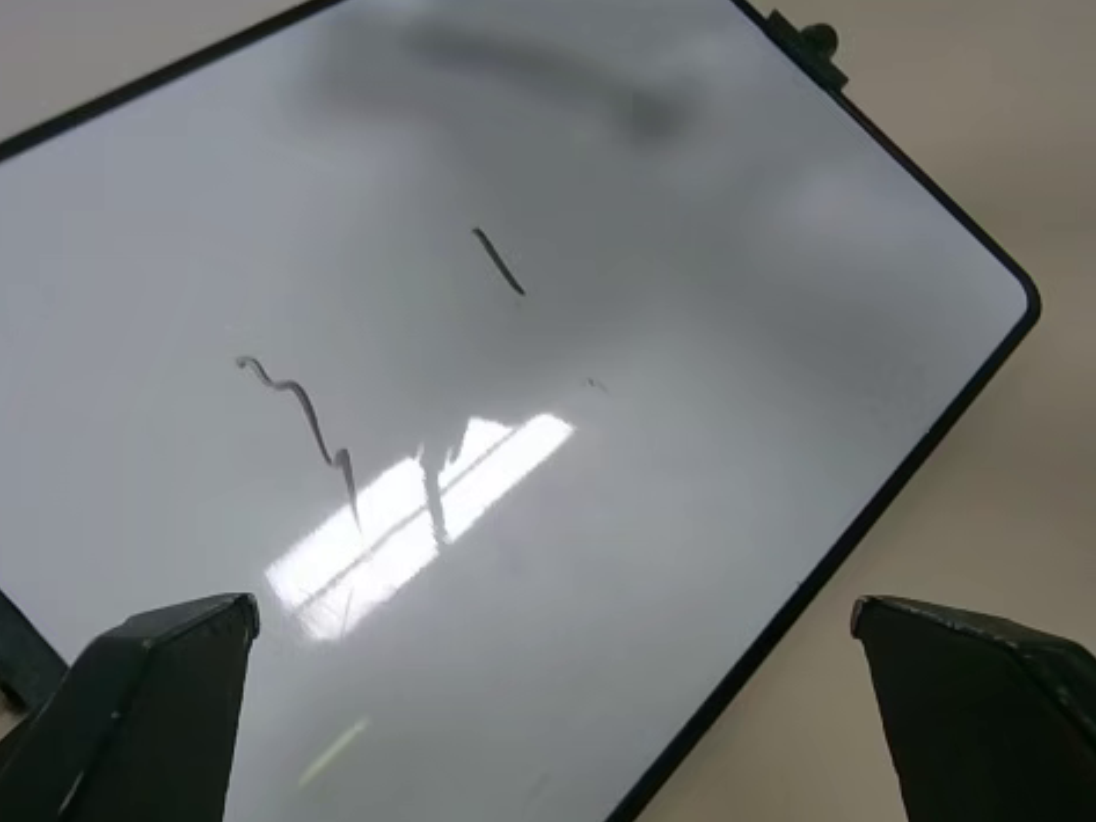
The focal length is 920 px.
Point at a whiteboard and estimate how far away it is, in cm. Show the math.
Pixel: (615, 306)
Edge pixels: (165, 82), (729, 671)
Apparent span = √((729 - 165)² + (671 - 82)²) = 815 px
Actual span ≈ 19.1 cm
Depth = focal length × actual span / apparent span = 920 × 19.1 / 815 = 21.6 cm
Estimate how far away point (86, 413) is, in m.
0.185
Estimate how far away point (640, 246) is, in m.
0.241
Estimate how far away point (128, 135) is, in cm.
20.9
